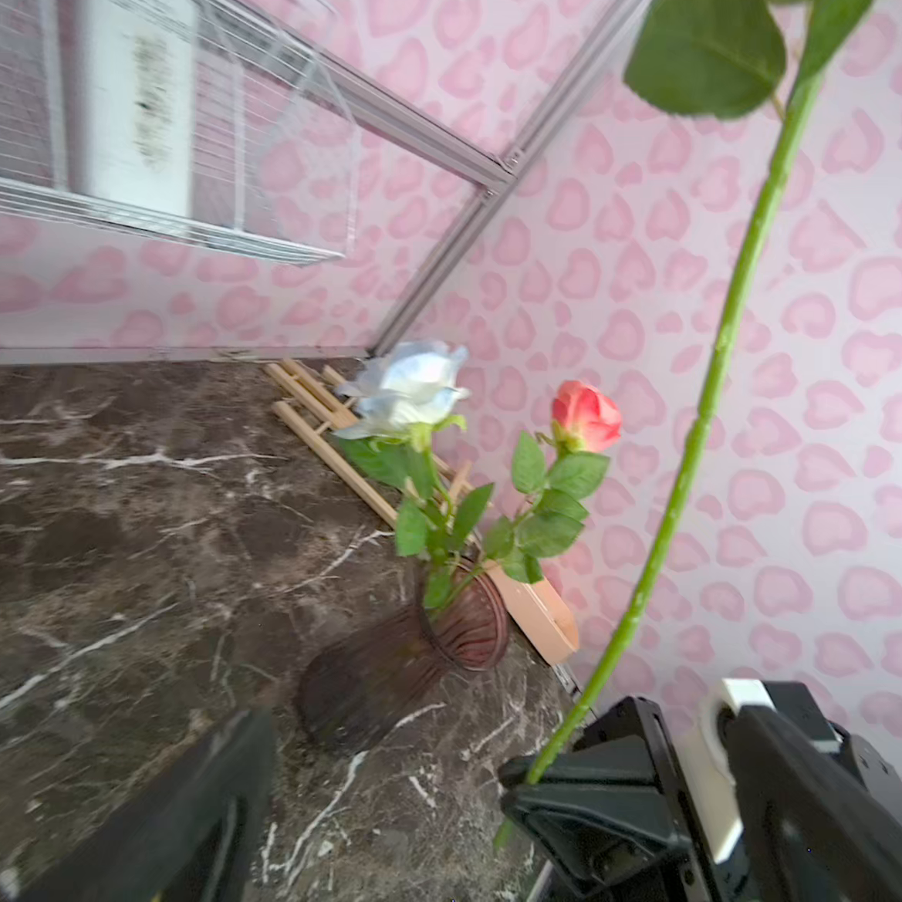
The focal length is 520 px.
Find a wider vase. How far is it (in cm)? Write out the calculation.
Pixel: (366, 681)
Opposite edges: (301, 724), (500, 596)
Size in the image = sqrt((500 - 301)**2 + (724 - 596)**2) = 237 px
Real size ~ 22.3 cm
Distance = focal length * real size / size in the image = 520 * 22.3 / 237 = 48.9 cm
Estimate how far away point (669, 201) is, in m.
0.708
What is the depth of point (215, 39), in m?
0.419
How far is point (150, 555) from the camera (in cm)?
50.1
